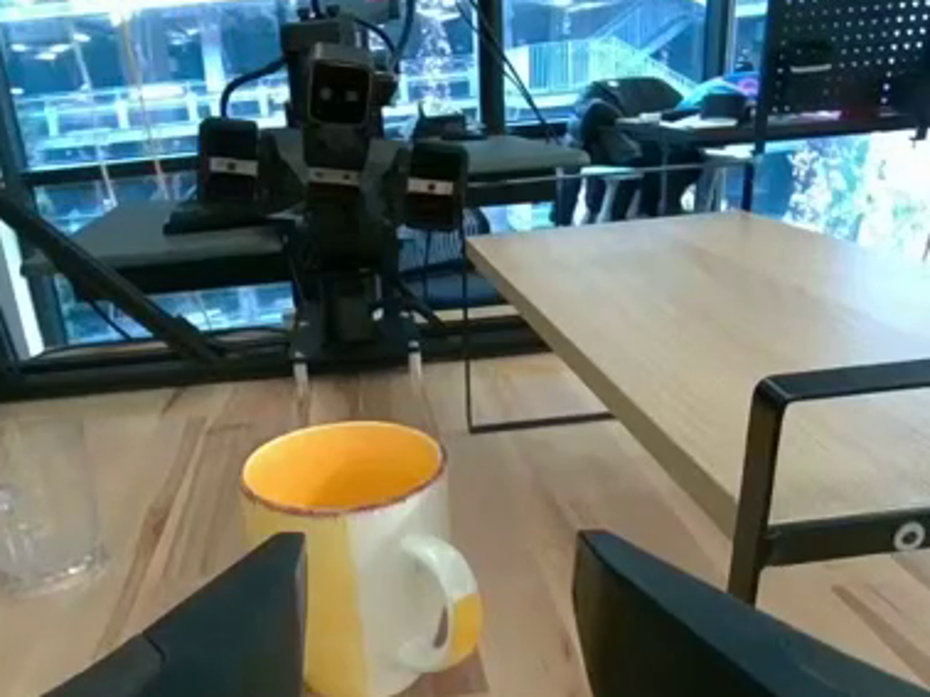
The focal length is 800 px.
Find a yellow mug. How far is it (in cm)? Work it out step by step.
Location: (345, 479)
Opposite edges: (329, 425), (394, 693)
Size in the image = √((394 − 329)² + (693 − 425)²) = 276 px
Real size ≈ 12.1 cm
Depth = focal length × real size ÷ size in the image = 800 × 12.1 ÷ 276 = 35.1 cm
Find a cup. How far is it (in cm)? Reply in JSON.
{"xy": [6, 501], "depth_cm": 42.9}
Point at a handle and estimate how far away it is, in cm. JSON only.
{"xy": [421, 656], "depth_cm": 32.2}
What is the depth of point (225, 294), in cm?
117.9
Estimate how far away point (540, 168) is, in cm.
116.3
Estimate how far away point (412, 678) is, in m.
0.343
